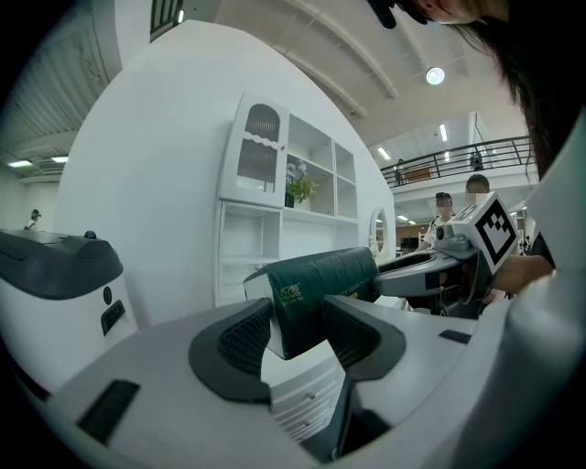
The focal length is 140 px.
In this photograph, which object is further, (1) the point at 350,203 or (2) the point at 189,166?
(1) the point at 350,203

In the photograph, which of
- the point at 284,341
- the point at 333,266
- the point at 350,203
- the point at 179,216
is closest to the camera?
the point at 284,341

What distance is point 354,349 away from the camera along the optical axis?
0.199 ft

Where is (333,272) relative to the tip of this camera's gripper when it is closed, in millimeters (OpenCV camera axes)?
(25, -20, 1)

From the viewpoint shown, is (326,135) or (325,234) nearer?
(326,135)

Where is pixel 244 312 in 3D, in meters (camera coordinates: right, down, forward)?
(-0.029, 0.047, 0.072)

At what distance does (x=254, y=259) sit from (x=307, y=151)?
987mm

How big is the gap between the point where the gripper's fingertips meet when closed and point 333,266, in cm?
3.6

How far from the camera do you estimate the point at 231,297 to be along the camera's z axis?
721mm

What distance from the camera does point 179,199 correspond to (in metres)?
0.598

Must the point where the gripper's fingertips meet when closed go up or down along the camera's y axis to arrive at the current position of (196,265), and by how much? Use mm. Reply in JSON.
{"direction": "down", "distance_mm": 119}

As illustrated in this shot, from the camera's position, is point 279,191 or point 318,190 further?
point 318,190

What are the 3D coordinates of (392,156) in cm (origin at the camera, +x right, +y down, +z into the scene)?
(384.8, -300.0, 433.7)

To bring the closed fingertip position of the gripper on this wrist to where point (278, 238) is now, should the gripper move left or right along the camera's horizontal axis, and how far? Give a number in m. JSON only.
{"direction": "left", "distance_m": 0.082}

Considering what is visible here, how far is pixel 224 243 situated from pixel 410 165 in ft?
19.352

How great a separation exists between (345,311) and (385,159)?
6482mm

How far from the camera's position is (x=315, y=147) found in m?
1.050

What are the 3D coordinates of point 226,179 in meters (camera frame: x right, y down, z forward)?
(-0.276, -0.216, 0.513)

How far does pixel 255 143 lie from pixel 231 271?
691mm

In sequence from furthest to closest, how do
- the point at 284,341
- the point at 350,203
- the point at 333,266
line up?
the point at 350,203 > the point at 333,266 > the point at 284,341

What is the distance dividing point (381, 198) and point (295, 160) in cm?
182.4

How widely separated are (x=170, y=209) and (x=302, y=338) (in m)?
0.832

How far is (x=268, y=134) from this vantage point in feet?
2.045

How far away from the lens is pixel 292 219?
3.179 feet

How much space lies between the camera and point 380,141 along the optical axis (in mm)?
4159

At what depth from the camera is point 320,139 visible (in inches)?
37.37

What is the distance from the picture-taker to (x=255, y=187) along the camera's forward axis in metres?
0.591
